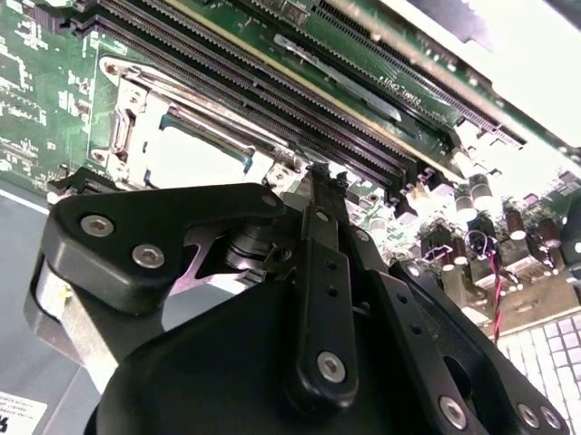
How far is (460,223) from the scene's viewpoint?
0.566 feet

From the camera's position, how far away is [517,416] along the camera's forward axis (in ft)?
0.24

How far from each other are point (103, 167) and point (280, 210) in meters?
0.12

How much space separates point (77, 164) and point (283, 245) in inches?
5.63

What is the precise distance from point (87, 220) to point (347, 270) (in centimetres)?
6.1

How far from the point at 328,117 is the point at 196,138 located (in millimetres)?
56

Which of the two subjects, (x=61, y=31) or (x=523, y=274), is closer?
(x=61, y=31)

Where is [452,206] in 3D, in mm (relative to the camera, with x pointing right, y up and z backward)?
(76, 4, -166)

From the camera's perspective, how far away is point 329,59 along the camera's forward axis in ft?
0.40

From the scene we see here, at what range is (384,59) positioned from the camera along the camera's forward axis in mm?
122

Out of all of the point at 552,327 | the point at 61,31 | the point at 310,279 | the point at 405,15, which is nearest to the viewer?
the point at 405,15

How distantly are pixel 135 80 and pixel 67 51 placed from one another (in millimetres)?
31

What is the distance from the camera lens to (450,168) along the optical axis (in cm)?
11.6

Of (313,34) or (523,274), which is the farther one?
(523,274)

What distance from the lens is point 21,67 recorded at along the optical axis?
153 millimetres

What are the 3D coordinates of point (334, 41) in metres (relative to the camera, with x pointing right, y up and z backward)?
(0.015, 0.059, -0.121)

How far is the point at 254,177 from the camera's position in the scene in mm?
166

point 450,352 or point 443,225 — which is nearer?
point 450,352

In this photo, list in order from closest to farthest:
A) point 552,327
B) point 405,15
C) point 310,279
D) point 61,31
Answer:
point 405,15, point 310,279, point 61,31, point 552,327

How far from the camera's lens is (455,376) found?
90 millimetres

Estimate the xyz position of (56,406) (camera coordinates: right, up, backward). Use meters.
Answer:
(-0.114, -0.094, -0.174)

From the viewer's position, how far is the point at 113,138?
0.543 feet
